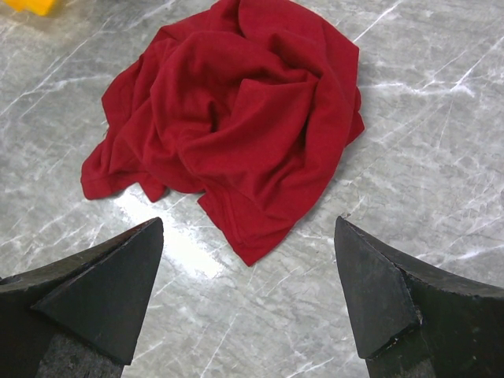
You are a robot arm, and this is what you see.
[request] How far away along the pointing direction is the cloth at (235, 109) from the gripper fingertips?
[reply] 0.175 m.
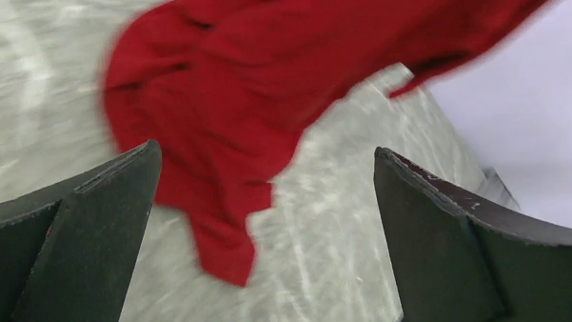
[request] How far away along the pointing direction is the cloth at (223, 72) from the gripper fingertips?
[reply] 0.181 m.
